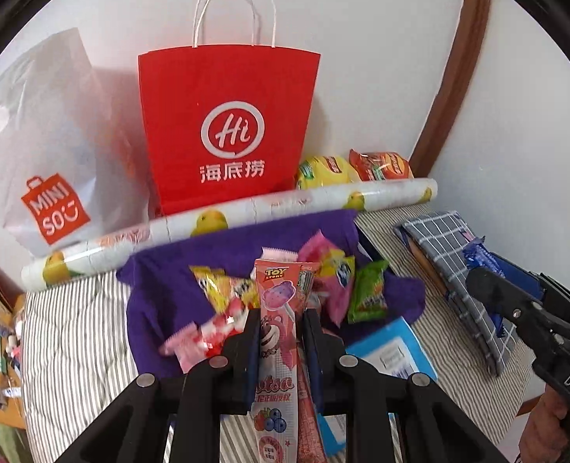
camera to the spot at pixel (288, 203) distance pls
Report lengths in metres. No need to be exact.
~0.36 metres.
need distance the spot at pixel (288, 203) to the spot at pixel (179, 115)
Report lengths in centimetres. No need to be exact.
~20 centimetres.
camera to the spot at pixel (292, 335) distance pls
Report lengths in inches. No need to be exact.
~4 inches.
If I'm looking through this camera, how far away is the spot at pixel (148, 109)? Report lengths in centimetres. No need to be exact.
~22 centimetres.
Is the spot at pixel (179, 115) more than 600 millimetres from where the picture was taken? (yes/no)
No.
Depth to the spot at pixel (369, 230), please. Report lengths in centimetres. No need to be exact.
~43 centimetres.
